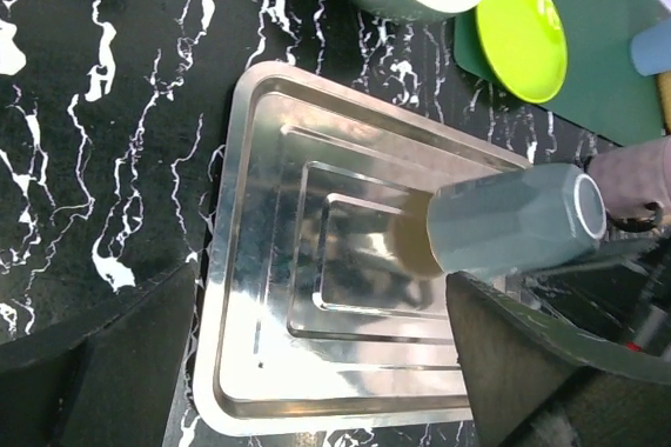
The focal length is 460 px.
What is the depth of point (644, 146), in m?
0.515
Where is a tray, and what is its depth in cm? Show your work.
Position in the image: (324, 333)
Endpoints: (334, 429), (384, 102)
Size in the image = √((384 - 334)² + (429 - 102)²) = 331 px
Physical size ≈ 25.8 cm
Depth = focal length × physical size / size in the image = 460 × 25.8 / 331 = 35.9 cm
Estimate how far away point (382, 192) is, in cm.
38.6
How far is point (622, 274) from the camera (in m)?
0.289
